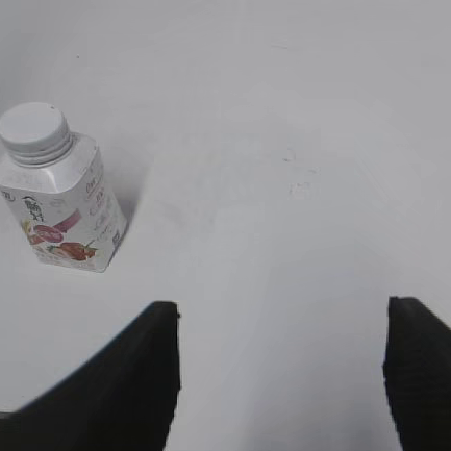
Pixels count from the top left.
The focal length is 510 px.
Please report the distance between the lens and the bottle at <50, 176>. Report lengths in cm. 30.7 cm
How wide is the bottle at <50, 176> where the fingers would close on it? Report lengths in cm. 6.3 cm
